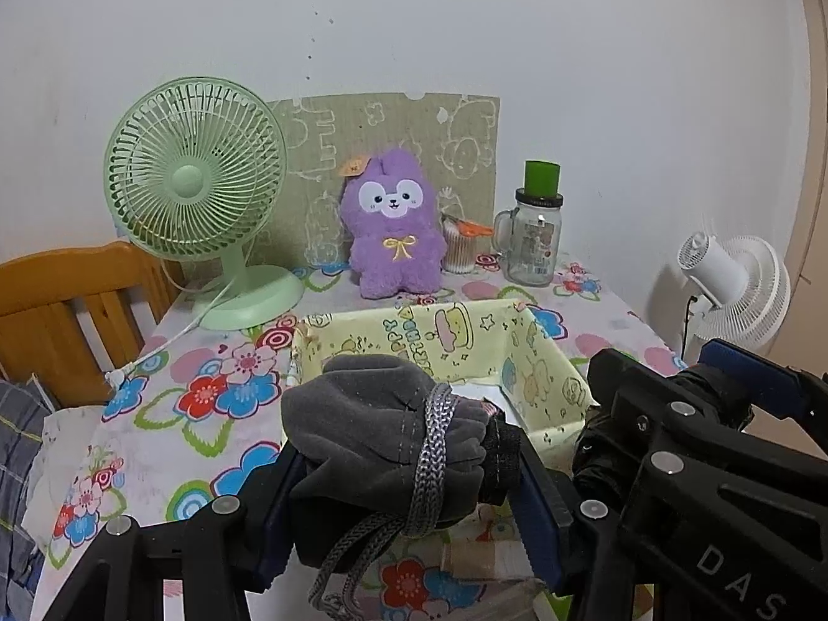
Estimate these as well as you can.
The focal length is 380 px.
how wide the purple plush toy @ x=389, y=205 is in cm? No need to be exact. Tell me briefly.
Around 12 centimeters, I'd say.

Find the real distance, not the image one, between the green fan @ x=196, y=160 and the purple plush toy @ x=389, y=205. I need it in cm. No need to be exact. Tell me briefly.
Just about 27 centimeters.

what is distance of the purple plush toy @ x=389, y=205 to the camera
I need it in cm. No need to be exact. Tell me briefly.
About 51 centimeters.

